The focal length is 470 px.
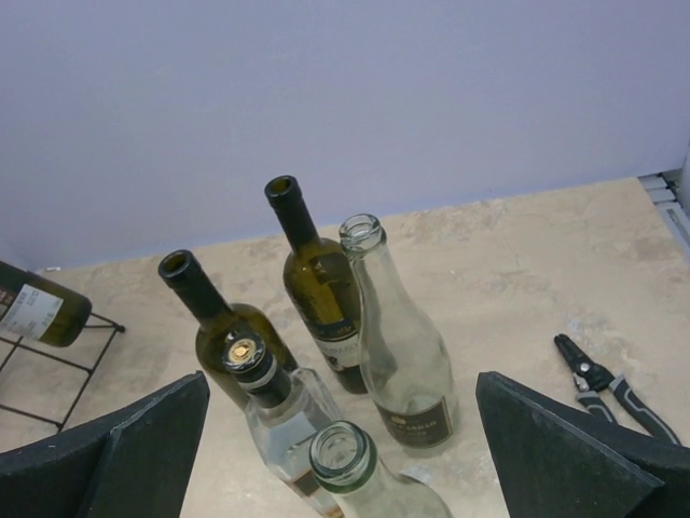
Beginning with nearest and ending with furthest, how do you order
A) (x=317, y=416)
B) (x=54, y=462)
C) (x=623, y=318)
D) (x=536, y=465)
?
(x=54, y=462) → (x=536, y=465) → (x=317, y=416) → (x=623, y=318)

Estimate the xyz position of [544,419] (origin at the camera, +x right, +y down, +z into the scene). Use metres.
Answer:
(0.042, 0.034, 0.097)

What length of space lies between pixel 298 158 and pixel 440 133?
21.8 centimetres

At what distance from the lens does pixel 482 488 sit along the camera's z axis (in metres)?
0.458

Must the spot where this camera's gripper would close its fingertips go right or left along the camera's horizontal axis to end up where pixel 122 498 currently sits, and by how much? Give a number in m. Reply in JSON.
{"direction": "left", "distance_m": 0.041}

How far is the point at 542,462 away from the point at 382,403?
1.123 ft

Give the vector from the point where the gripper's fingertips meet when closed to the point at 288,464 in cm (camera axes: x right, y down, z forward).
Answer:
(-4.0, 11.1, 19.1)

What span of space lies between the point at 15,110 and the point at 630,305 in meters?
0.897

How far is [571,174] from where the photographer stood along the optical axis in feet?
2.326

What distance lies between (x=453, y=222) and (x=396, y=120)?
0.180m

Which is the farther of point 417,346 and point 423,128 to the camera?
point 423,128

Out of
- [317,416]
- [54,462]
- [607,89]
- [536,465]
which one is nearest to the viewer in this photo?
[54,462]

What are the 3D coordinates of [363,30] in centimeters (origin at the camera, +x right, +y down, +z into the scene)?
(2.4, -28.5, 58.6)

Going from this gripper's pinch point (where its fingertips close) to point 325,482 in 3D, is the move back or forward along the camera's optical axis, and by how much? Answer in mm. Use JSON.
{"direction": "forward", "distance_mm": 68}

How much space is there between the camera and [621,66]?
1.942 feet

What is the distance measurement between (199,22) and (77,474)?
63.3 cm

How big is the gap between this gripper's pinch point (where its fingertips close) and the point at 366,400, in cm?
43.2

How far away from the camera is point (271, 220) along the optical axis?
0.822 m

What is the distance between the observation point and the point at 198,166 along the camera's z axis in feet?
2.469

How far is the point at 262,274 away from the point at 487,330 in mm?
368

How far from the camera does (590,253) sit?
619mm

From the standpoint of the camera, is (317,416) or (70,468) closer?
(70,468)

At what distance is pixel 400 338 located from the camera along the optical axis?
38.2 centimetres

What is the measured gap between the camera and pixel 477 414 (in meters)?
0.511

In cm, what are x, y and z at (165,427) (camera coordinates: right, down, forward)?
(-4.3, 4.0, 11.0)

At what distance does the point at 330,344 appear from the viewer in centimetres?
49.0

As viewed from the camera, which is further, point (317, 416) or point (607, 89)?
point (607, 89)
